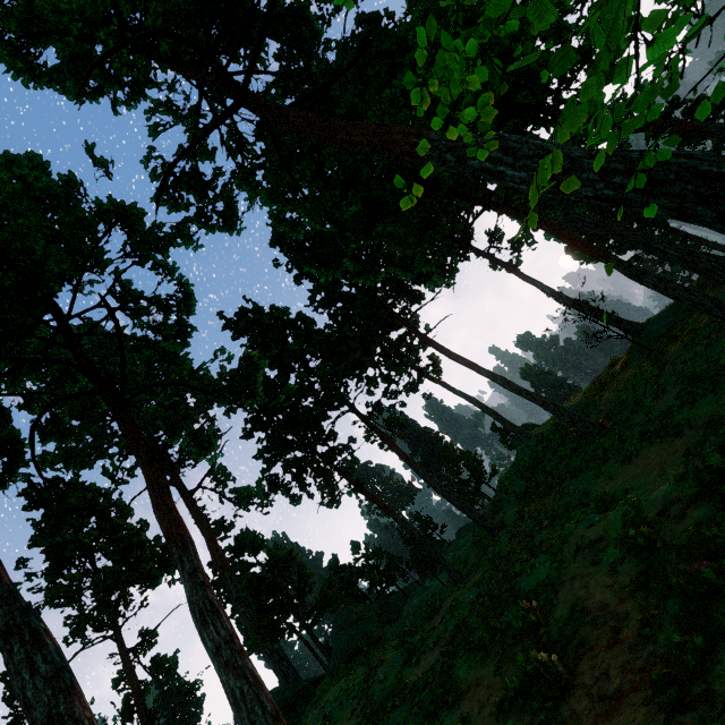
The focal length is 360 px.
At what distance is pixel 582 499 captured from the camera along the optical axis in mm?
17234

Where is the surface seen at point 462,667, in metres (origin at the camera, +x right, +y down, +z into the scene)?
(3.37, 10.27, 12.20)

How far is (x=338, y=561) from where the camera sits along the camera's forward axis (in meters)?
36.8

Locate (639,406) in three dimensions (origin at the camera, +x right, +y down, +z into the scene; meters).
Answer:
(14.46, 2.28, 18.92)

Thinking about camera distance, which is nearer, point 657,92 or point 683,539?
point 657,92

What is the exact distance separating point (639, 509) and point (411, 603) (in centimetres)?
3292

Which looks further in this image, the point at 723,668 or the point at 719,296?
the point at 719,296

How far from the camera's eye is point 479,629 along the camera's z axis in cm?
1318

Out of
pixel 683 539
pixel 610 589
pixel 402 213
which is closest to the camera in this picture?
pixel 683 539

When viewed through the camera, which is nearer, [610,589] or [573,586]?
[610,589]

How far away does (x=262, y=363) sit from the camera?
1328cm

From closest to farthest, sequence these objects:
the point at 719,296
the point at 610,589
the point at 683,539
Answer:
1. the point at 683,539
2. the point at 610,589
3. the point at 719,296

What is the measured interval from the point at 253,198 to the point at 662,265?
8995cm

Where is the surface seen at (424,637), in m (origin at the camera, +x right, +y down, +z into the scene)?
(2.95, 13.11, 17.30)

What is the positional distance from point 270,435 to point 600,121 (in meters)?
28.8

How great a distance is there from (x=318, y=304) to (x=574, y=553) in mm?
37941

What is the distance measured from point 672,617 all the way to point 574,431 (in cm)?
2060

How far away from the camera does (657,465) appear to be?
14.5 meters

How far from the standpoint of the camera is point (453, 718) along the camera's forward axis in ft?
34.1

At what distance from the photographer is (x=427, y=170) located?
4.68 ft

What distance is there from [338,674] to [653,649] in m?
24.1

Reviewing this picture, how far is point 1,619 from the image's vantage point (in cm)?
901

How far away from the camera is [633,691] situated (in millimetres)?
6062
